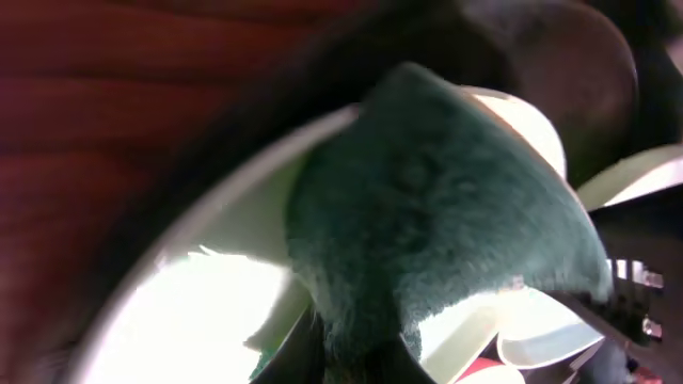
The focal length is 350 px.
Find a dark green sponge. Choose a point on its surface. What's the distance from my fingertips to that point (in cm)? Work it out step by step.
Where the fingertips would meet: at (340, 315), depth ~ 9.5 cm
Dark green sponge: at (434, 212), depth ~ 8.6 cm
Ahead = object depth - fingertip depth = 8.6 - 9.5 = -0.9 cm
Right of the fingertips ~ 2.3 cm
Down from the fingertips ~ -2.9 cm
Total distance = sqrt(ahead**2 + right**2 + down**2) = sqrt((-0.9)**2 + 2.3**2 + (-2.9)**2) = 3.8 cm
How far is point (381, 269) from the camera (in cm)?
8.2
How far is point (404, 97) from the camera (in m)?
0.093
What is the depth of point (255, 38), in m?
0.077
